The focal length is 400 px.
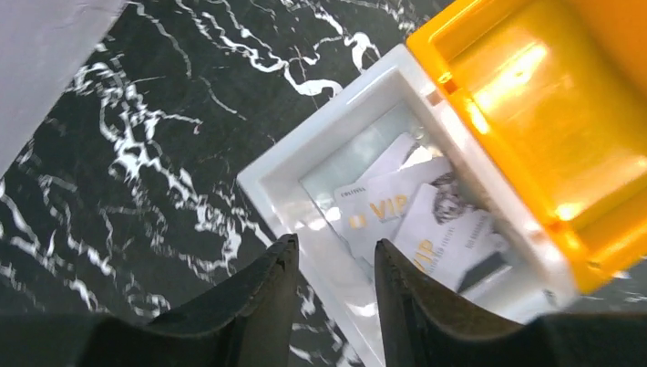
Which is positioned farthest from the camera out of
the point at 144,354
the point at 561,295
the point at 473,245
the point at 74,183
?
the point at 74,183

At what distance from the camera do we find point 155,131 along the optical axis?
1.110ft

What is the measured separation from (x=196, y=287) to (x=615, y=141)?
0.328 meters

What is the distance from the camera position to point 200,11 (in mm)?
327

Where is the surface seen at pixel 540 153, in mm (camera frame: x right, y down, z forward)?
(147, -20, 259)

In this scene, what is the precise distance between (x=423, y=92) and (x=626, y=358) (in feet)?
0.622

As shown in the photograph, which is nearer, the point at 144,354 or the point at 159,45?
the point at 144,354

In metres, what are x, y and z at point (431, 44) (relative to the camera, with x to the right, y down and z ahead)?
(0.056, -0.072, 0.203)

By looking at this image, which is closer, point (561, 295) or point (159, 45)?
point (561, 295)

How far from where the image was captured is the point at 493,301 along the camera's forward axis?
0.245m

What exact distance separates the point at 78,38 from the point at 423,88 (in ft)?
0.984

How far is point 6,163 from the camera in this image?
0.375 metres

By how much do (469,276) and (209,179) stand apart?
0.704 feet

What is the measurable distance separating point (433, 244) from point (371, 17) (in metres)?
0.171

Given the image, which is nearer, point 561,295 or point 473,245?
point 561,295

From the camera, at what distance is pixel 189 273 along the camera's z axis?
0.332 m

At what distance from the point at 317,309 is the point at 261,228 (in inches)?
3.04

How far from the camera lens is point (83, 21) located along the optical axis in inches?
13.13

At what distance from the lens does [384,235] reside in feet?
0.932

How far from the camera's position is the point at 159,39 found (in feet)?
1.105

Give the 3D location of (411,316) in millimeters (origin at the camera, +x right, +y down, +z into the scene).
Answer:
(17, 26, 76)

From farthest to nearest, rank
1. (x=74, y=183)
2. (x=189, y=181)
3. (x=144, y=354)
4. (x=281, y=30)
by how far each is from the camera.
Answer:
(x=74, y=183)
(x=189, y=181)
(x=281, y=30)
(x=144, y=354)

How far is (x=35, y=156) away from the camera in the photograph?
0.370 m
